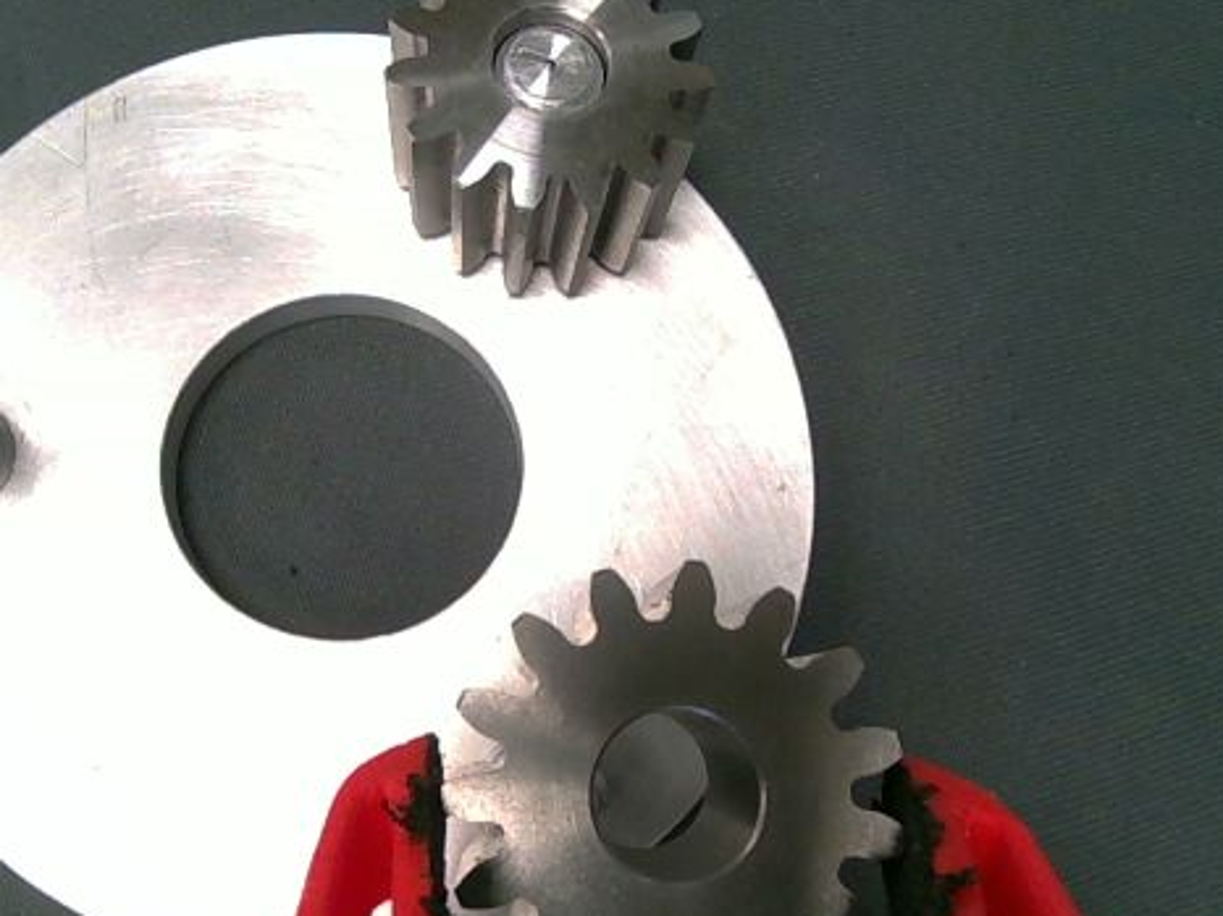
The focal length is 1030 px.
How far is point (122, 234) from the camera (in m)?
0.145
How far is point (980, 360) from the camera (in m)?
0.162
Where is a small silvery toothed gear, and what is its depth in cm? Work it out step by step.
Location: (549, 95)
Edge pixels: (398, 59), (689, 156)
Size in pixels = √((689 - 398)² + (156 - 59)²) = 307 px
Actual size ≈ 3.8 cm
Depth = focal length · actual size / size in pixels = 1030 · 3.8 / 307 = 12.7 cm
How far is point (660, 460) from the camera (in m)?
0.147
